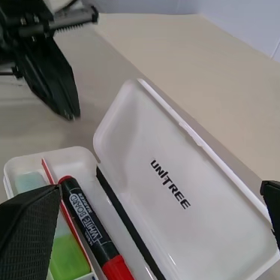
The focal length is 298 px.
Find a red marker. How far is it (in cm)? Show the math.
Location: (96, 240)
Edges: (89, 245), (108, 234)
Size in the image = sqrt((108 - 89)^2 + (245 - 234)^2) = 22 px
Real size ≈ 1.6 cm
Distance from the camera = focal length * real size / size in the image = 298 * 1.6 / 22 = 21.7 cm
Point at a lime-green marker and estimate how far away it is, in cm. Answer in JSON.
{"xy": [69, 258], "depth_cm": 20.6}
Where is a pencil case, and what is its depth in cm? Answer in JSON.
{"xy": [150, 236], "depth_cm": 23.5}
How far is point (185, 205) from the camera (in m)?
0.22
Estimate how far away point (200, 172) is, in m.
0.21
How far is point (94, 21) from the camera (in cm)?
23.7
